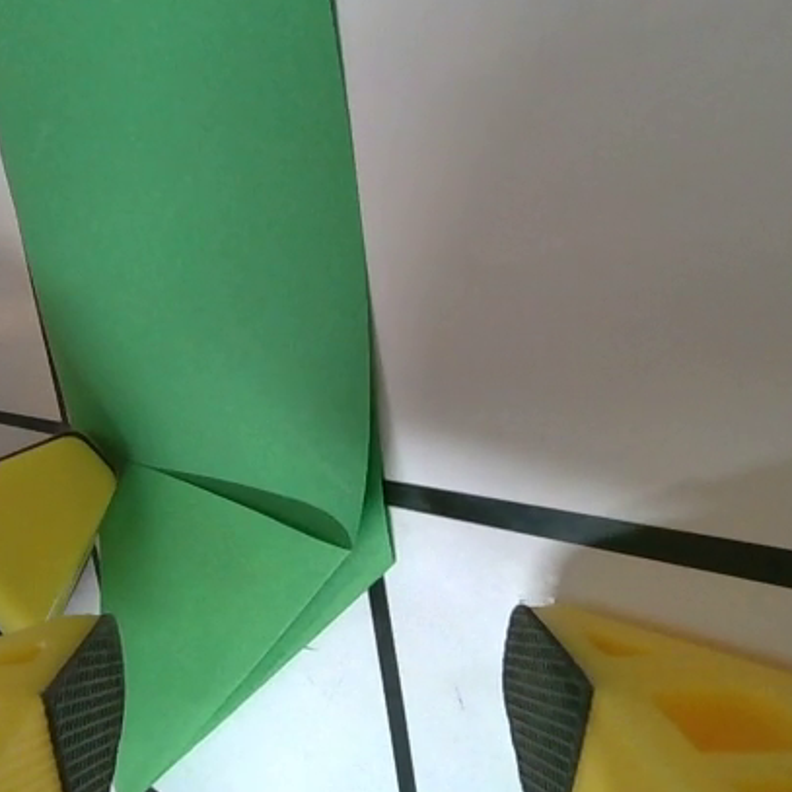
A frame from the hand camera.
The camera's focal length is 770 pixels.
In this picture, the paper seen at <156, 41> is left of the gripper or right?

Left.

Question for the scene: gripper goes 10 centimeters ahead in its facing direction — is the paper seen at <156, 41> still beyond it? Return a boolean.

False

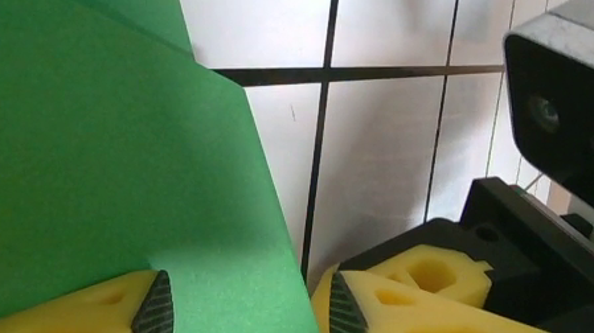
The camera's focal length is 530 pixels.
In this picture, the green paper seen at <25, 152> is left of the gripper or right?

Left.

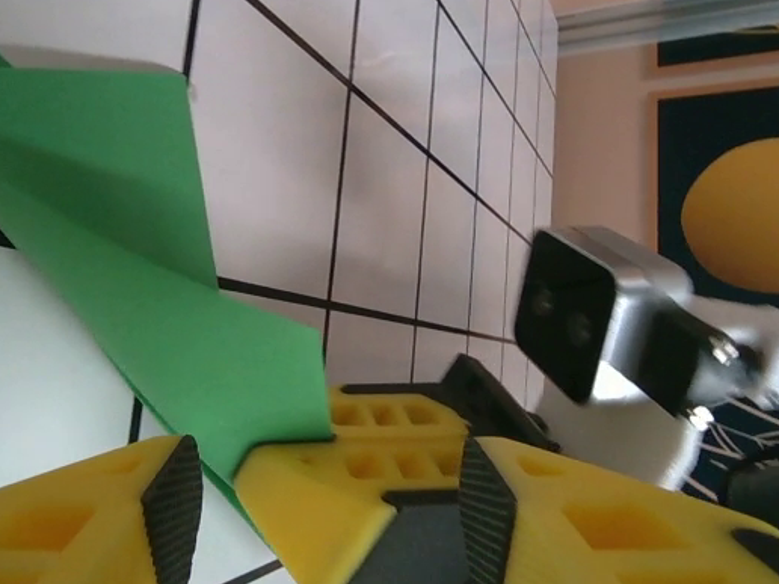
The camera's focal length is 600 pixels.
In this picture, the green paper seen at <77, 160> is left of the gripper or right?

Left.

